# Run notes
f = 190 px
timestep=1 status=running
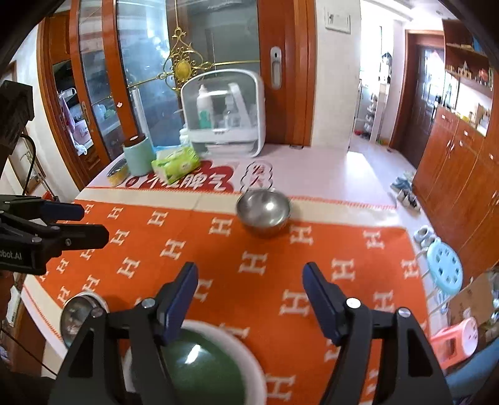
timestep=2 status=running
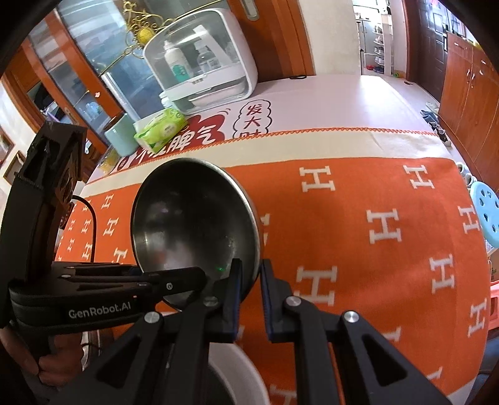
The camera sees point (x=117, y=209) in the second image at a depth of 14.7in.
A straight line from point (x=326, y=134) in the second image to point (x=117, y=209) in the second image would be 18.6in long.
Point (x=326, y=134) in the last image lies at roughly 11.5in from the camera.
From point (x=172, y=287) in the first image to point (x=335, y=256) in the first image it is 12.9in.
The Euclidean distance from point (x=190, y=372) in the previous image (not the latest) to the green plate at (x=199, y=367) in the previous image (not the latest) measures 0.7in.
